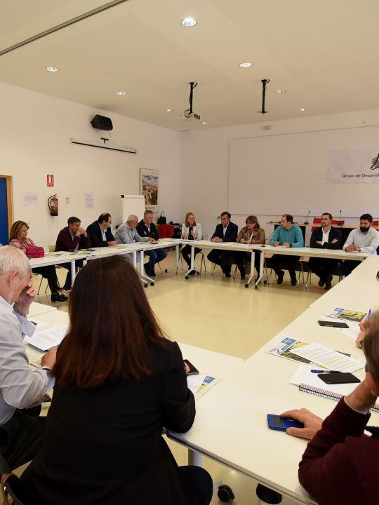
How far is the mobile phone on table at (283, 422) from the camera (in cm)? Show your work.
Edge pixels: (267, 421), (303, 426)
Physical size ≈ 12.8 cm
Size in the image = sqrt((303 - 267)^2 + (426 - 421)^2) = 36 px
Focal length ≈ 370 px
Distance from the camera = focal length * physical size / size in the image = 370 * 12.8 / 36 = 131.6 cm
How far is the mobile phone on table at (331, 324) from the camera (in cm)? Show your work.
Edge pixels: (318, 323), (348, 326)
Physical size ≈ 19.5 cm
Size in the image = sqrt((348 - 318)^2 + (326 - 323)^2) = 30 px
Distance from the camera = focal length * physical size / size in the image = 370 * 19.5 / 30 = 240.5 cm
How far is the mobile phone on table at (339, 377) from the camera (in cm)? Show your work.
Edge pixels: (318, 377), (357, 377)
Physical size ≈ 17.1 cm
Size in the image = 357 - 318 = 39 px
Distance from the camera = focal length * physical size / size in the image = 370 * 17.1 / 39 = 162.2 cm
